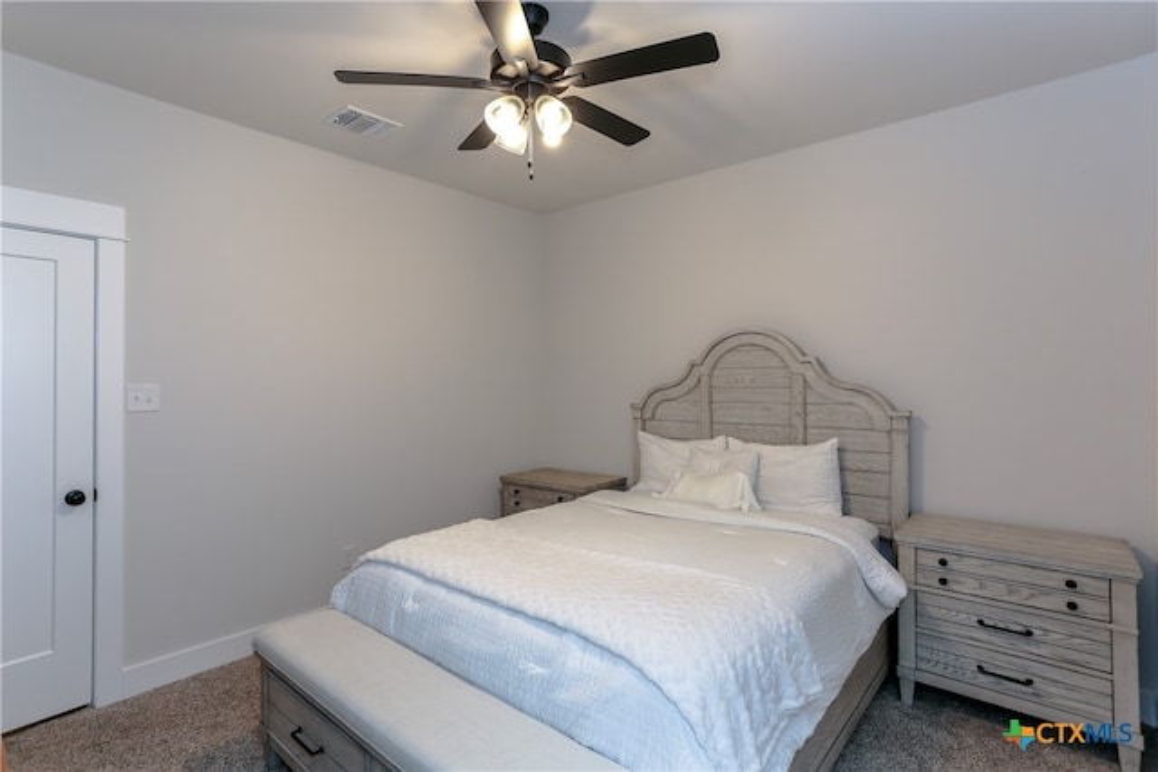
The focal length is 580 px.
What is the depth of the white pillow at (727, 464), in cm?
302.5
